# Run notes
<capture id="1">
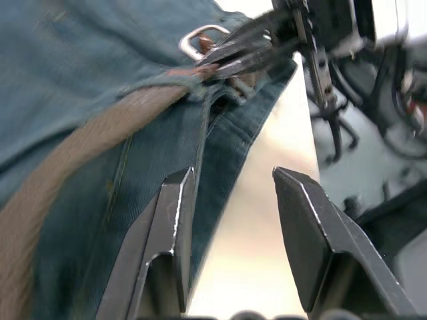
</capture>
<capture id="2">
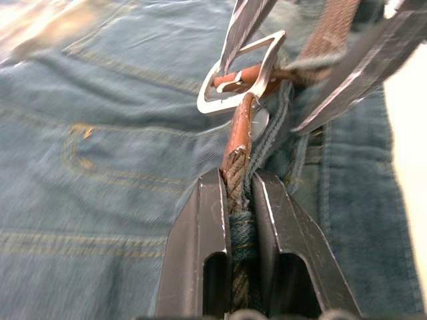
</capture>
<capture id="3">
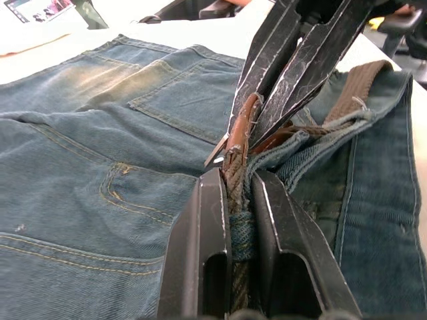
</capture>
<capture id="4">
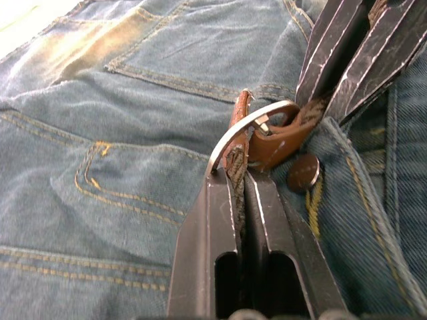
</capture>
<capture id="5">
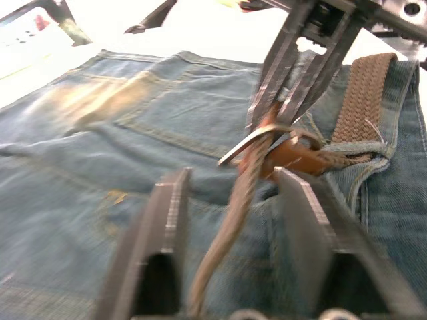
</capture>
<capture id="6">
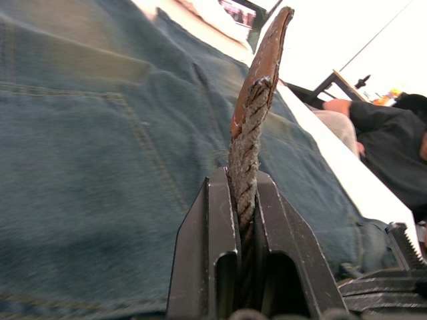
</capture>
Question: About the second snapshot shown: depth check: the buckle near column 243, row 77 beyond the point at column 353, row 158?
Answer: No

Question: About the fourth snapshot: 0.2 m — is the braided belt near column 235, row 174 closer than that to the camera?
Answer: Yes

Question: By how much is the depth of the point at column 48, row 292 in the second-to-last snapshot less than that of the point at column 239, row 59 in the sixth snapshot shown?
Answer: 0.410 m

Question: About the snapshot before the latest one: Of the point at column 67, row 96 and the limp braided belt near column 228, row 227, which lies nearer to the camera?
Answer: The limp braided belt near column 228, row 227

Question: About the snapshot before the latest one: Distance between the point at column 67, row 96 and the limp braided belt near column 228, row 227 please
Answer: Around 0.343 m

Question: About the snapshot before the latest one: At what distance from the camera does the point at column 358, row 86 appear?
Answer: Around 0.220 m

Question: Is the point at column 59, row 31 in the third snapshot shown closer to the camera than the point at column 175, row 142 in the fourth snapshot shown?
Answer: No

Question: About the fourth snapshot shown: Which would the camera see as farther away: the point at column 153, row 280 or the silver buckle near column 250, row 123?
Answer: The point at column 153, row 280

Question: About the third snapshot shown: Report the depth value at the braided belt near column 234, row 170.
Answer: Around 0.080 m

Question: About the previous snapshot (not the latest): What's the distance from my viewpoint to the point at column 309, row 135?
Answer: Around 0.129 m

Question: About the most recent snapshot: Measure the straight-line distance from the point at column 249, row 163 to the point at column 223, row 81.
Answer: Around 0.355 m

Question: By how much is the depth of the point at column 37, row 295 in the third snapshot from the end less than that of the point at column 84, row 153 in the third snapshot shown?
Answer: 0.102 m

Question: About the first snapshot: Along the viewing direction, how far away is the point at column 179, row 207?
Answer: Around 0.069 m

